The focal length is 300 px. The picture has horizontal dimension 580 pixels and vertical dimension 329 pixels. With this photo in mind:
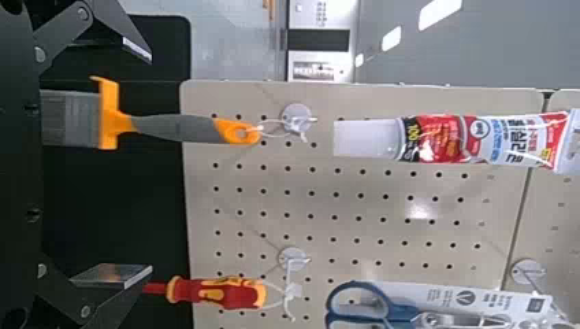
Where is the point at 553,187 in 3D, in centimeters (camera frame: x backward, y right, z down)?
(-33.1, 29.4, 2.1)

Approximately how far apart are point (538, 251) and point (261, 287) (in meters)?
0.33

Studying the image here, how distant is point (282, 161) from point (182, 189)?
5.43 inches

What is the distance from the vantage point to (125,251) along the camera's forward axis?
0.40m

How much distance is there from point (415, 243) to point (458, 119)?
0.18 metres

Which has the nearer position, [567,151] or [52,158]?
[567,151]

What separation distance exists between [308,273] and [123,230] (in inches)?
9.91

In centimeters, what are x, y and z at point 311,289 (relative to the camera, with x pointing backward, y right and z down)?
(-38.2, 2.5, 15.7)

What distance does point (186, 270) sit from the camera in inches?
15.89

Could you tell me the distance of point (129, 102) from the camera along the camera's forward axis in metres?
0.35

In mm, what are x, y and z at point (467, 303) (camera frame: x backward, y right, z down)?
(-280, 166, 129)

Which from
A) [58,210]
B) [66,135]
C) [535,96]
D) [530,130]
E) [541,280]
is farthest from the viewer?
[58,210]

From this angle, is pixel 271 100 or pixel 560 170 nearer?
pixel 560 170

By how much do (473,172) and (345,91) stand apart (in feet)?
0.56

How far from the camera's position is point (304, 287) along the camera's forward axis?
382mm

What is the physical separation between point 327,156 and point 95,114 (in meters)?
0.23

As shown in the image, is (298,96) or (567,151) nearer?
(567,151)

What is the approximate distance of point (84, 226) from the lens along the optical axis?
397 mm

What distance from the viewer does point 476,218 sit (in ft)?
1.14

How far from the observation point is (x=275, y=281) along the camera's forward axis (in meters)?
0.38

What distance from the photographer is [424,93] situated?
318 mm

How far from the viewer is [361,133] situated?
0.24 meters

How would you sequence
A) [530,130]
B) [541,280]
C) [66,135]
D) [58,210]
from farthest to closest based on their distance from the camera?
1. [58,210]
2. [541,280]
3. [66,135]
4. [530,130]
